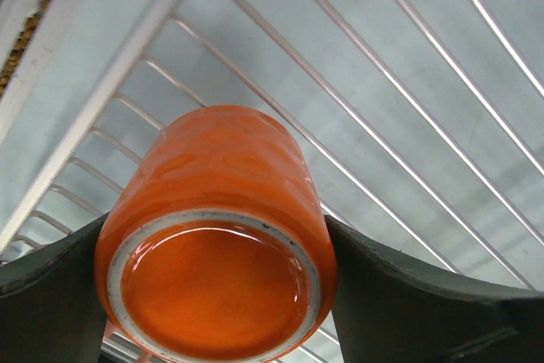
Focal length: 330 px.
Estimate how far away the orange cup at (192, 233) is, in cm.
9.6
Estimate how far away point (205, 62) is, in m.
0.20
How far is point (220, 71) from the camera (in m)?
0.20
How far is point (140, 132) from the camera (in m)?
0.22
